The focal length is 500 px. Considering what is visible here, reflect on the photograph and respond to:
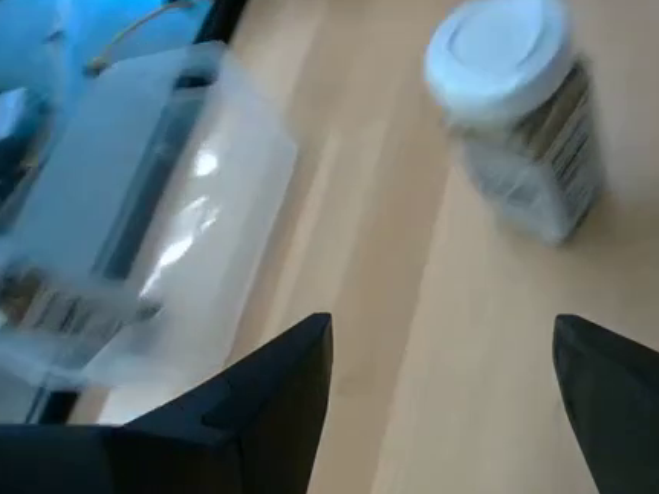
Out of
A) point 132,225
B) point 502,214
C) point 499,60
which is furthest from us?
point 132,225

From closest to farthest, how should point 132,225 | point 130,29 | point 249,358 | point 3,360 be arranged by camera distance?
point 249,358, point 3,360, point 132,225, point 130,29

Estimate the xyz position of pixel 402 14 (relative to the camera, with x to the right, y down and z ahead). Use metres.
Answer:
(0.053, -0.165, 0.349)

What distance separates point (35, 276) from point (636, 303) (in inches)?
11.86

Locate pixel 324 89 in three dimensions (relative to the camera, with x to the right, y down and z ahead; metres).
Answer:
(-0.002, -0.113, 0.359)

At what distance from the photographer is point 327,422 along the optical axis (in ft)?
0.822

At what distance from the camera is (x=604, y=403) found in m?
0.078

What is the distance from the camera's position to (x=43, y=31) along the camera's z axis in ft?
11.099

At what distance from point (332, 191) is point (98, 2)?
3.479 metres

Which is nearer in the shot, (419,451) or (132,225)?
(419,451)

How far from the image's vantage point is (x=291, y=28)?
414 mm

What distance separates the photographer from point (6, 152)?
276.9 centimetres

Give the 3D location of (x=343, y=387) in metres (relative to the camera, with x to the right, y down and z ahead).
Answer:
(0.008, 0.072, 0.254)

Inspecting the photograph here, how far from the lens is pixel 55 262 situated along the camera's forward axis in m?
0.355

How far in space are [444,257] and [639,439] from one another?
0.608 feet

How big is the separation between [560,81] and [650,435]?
11.5cm

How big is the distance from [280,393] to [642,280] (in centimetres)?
18.7

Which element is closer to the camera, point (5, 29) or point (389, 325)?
point (389, 325)

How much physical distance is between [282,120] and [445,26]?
222mm

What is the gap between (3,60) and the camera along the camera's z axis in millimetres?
3497

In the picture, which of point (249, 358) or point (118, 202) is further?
point (118, 202)

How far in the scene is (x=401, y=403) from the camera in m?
0.233

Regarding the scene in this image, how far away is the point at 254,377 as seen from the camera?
2.95 inches
